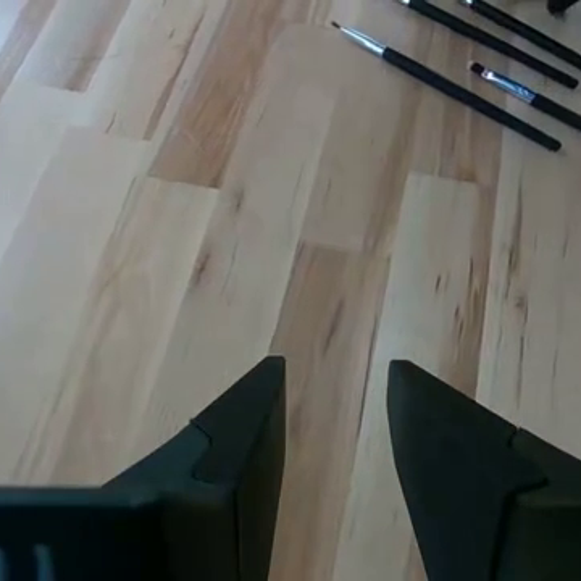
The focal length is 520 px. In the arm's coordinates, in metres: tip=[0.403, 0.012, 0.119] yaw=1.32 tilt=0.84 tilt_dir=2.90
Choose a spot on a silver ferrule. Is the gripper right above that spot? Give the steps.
Silver ferrule: pixel (362, 39)
Where the gripper would land: (329, 474)
Gap right in the picture ~ 0.026 m
Gap up in the picture ~ 0.230 m
Picture right, in the arm's axes = (cos(yaw), sin(yaw)) = (cos(1.32), sin(1.32)) = (0.248, 0.969)
Picture up, in the arm's axes = (-sin(yaw), cos(yaw)) = (-0.969, 0.248)
Move = gap right * picture right + gap up * picture up = 0.026 * (0.248, 0.969) + 0.230 * (-0.969, 0.248) = (-0.216, 0.082) m
New position = tip + move = (0.403, 0.012) + (-0.216, 0.082) = (0.187, 0.094) m
Distance to move = sqrt((-0.216)**2 + 0.082**2) = 0.231 m
Lined up (within 0.02 m)? 0.231 >= 0.02, so no
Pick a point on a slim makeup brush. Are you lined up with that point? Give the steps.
Slim makeup brush: pixel (389, 55)
Where the gripper would land: (329, 474)
Gap right in the picture ~ 0.039 m
Gap up in the picture ~ 0.217 m
Picture right, in the arm's axes = (cos(yaw), sin(yaw)) = (cos(1.32), sin(1.32)) = (0.248, 0.969)
Picture up, in the arm's axes = (-sin(yaw), cos(yaw)) = (-0.969, 0.248)
Move = gap right * picture right + gap up * picture up = 0.039 * (0.248, 0.969) + 0.217 * (-0.969, 0.248) = (-0.201, 0.092) m
New position = tip + move = (0.403, 0.012) + (-0.201, 0.092) = (0.202, 0.104) m
Distance to move = sqrt((-0.201)**2 + 0.092**2) = 0.221 m
Lined up (within 0.02 m)? 0.221 >= 0.02, so no
